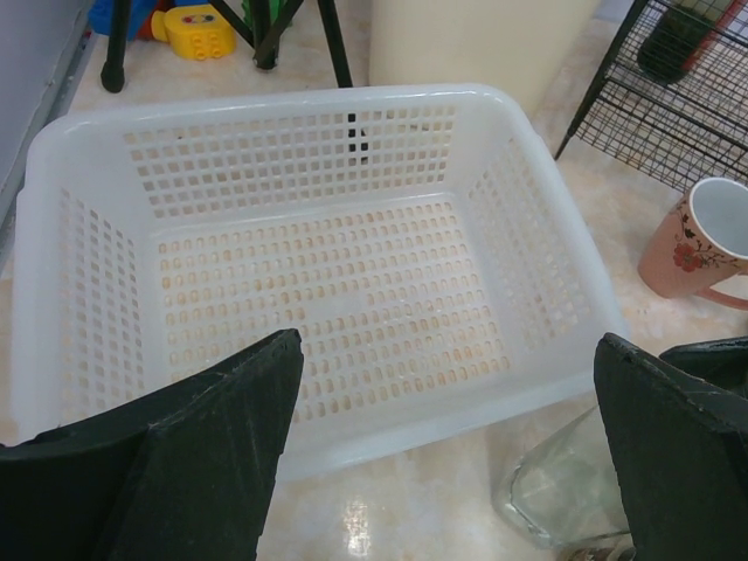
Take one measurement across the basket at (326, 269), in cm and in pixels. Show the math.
True size ≈ 35.5 cm
Edge pixels: (12, 308), (604, 264)
Size in pixels = sqrt((604 - 12)^2 + (308 - 264)^2) = 594 px
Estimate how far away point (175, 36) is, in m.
0.486
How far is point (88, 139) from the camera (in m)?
0.329
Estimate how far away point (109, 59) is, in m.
0.443
